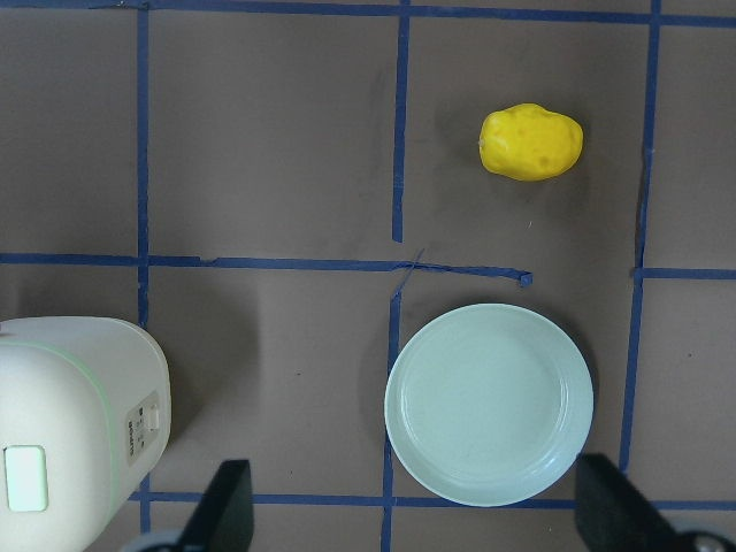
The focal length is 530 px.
[INFO] the yellow toy lateral side: Right.
[INFO] the yellow toy observed depth: 17.7 inches.
